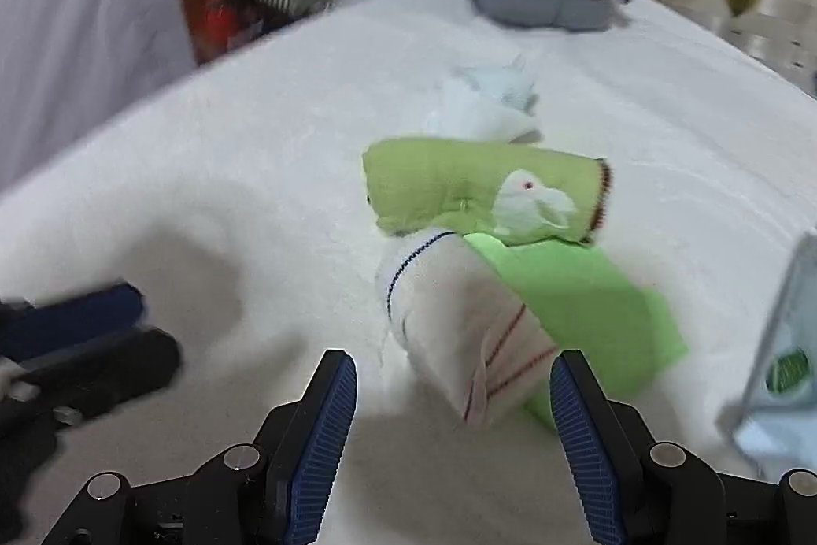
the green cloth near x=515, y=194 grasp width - 42 millimeters
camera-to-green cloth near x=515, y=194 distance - 211 millimeters
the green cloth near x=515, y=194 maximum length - 105 millimeters
